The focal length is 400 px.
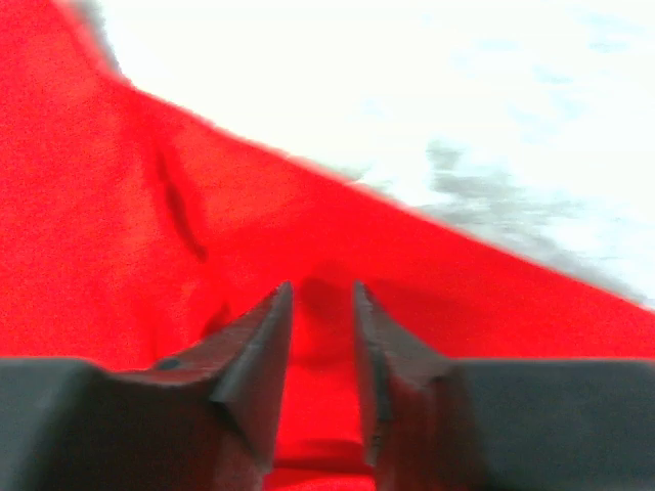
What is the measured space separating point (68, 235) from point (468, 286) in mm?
159

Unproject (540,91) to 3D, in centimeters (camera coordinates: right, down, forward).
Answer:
(7.9, -5.9, 15.4)

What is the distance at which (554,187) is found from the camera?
6.35 inches

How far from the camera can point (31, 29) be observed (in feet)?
0.466

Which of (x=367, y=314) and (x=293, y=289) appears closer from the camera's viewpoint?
(x=367, y=314)

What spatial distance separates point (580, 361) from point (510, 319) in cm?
13.8

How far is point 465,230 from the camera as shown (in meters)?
0.164

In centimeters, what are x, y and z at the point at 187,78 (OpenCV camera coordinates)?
(-5.5, -6.2, 14.9)

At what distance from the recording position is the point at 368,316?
0.355ft

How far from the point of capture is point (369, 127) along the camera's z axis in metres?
0.154

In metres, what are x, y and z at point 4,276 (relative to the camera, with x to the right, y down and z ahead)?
(-0.131, 0.013, 0.157)

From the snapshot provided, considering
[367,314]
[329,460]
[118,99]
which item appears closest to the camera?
[367,314]

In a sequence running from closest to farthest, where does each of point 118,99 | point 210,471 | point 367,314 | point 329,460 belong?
point 210,471 < point 367,314 < point 118,99 < point 329,460

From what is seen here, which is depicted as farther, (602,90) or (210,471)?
(602,90)

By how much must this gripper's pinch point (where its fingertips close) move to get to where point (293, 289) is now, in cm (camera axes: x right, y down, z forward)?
(-1.1, 0.0, 0.7)

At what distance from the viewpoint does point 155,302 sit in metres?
0.161

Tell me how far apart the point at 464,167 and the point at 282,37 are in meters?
0.085

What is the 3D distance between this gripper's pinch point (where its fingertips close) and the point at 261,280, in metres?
0.028

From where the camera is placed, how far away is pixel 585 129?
0.157m

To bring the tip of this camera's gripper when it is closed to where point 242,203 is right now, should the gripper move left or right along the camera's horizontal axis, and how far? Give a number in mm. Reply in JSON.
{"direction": "left", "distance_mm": 30}

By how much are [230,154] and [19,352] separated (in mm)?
120

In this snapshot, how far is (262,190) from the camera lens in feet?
0.506

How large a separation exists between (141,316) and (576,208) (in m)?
0.183

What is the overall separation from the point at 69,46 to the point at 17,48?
0.062ft

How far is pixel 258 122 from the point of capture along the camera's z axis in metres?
0.153

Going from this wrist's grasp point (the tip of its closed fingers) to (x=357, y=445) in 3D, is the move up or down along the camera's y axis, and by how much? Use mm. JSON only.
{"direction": "down", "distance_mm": 70}
